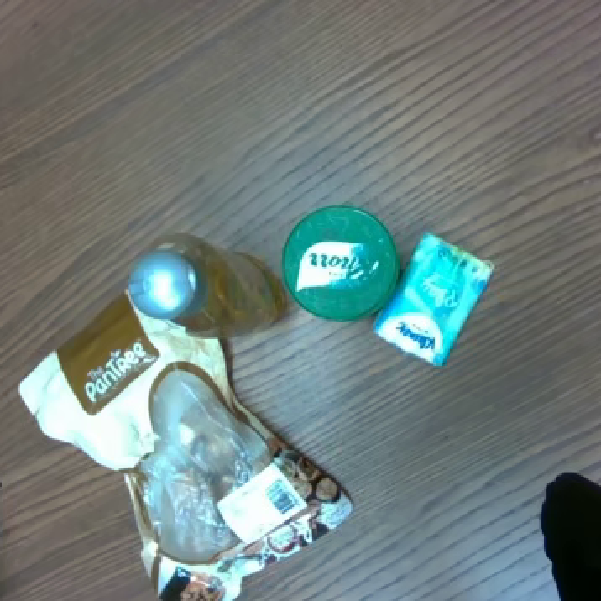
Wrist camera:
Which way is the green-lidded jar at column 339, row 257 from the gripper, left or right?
right

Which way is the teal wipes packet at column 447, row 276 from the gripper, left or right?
right

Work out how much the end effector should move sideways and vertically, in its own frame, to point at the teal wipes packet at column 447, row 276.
10.3 cm to the right, 6.0 cm down

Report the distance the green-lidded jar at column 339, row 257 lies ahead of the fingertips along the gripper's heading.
approx. 21.0 cm

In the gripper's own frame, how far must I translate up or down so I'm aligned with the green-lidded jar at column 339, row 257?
3.2 cm down

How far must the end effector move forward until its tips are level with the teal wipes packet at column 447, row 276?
approx. 25.3 cm

